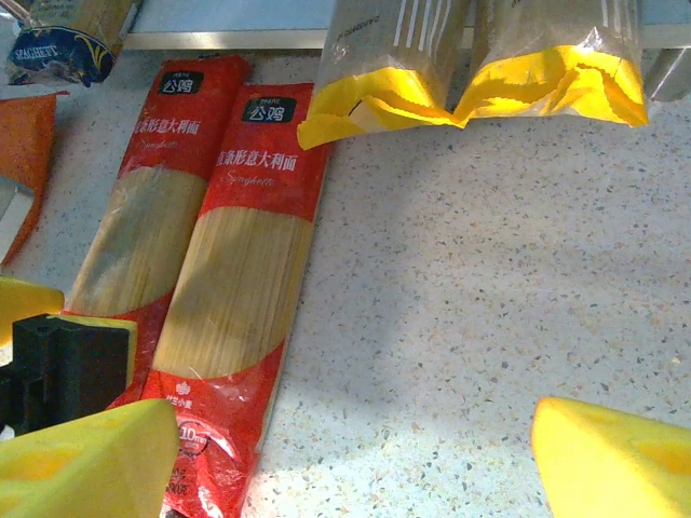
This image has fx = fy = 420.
**How far is the yellow spaghetti pack at (547, 56) displaced sideways from the gripper fingers? A rough figure will do.**
right 8 centimetres

**How far ahead of your fingertips is the yellow spaghetti pack at (547, 56), counting only the way the gripper faces? A rough figure will do.**
13 centimetres

**How big a vertical shift, in the gripper's frame, aims the gripper at the yellow spaghetti pack at (547, 56)? A rough figure will do.**
up 7 centimetres

